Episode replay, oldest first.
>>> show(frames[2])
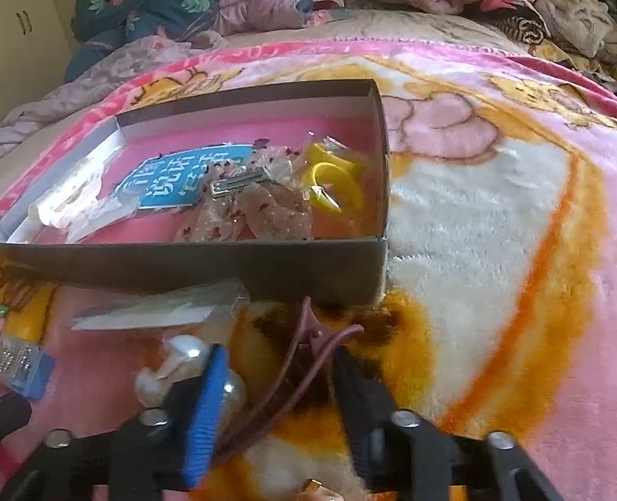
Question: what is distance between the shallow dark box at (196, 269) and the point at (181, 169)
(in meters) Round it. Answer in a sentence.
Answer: That's roughly 0.15m.

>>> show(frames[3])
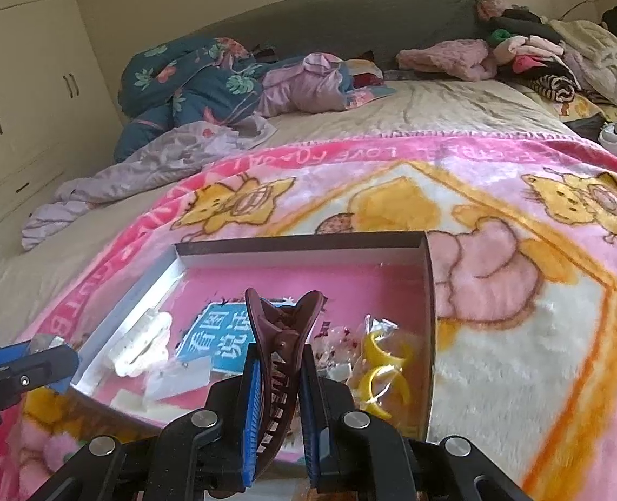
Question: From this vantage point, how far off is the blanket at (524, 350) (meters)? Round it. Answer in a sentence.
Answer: The blanket at (524, 350) sits about 0.21m away.

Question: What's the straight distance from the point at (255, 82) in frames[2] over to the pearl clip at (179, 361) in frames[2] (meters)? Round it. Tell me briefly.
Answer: Straight line: 0.42m.

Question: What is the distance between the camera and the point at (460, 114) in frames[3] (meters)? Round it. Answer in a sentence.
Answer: The point at (460, 114) in frames[3] sits about 0.81m away.

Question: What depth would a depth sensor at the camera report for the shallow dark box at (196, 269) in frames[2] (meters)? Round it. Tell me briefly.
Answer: 0.14m.

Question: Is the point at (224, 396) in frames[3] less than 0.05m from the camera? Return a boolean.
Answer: false

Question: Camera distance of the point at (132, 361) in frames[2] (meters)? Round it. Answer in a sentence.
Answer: The point at (132, 361) in frames[2] sits about 0.14m away.

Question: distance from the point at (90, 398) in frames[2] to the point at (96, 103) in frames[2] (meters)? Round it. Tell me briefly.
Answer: Looks like 0.89m.

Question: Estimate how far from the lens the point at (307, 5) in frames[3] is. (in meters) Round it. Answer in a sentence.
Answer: The point at (307, 5) in frames[3] sits about 1.60m away.

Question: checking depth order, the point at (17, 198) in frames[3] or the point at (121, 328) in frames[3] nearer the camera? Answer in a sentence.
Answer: The point at (121, 328) in frames[3] sits closer.

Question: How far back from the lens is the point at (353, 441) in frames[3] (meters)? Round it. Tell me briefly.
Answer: Depth: 0.07m.

